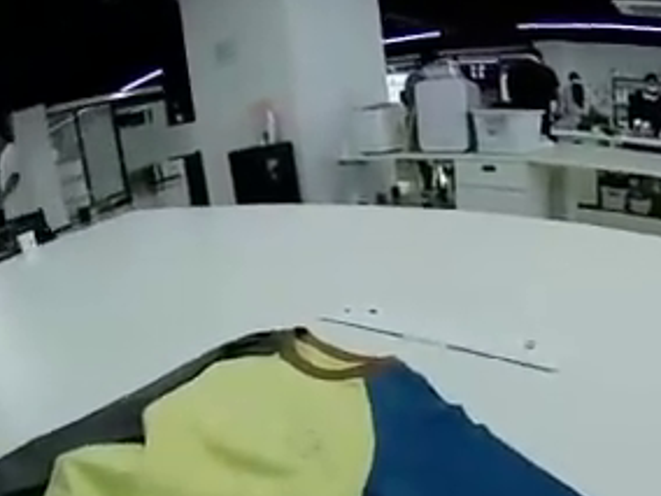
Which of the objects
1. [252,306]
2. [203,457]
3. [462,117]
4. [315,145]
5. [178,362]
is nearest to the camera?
[203,457]

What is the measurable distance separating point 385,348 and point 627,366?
0.251 m

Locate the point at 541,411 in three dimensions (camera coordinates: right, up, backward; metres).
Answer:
(0.175, -0.128, -0.362)

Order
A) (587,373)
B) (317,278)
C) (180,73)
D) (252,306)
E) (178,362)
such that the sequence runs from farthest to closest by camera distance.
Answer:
(180,73)
(317,278)
(252,306)
(178,362)
(587,373)

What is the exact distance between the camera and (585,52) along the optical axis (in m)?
5.520

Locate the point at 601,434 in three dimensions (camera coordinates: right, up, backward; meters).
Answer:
(0.212, -0.134, -0.319)

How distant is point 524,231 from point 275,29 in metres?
2.458

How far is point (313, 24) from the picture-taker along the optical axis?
2947mm

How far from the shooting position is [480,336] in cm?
50.1

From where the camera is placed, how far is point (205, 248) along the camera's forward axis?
3.550 feet

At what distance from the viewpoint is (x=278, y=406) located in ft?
1.320

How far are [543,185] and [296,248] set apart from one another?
1.902 metres

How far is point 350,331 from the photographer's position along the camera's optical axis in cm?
55.3

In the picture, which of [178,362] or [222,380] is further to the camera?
[178,362]

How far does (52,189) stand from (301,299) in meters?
6.180

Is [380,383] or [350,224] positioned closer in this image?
[380,383]

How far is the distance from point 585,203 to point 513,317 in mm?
4215

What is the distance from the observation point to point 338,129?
10.392 feet

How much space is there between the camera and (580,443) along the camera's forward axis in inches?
12.35

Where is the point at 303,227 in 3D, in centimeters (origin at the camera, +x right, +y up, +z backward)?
(-6.1, 4.9, -113.0)

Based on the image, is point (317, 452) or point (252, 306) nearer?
point (317, 452)

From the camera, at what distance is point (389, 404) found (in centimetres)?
39.4

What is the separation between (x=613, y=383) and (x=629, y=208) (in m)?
4.513
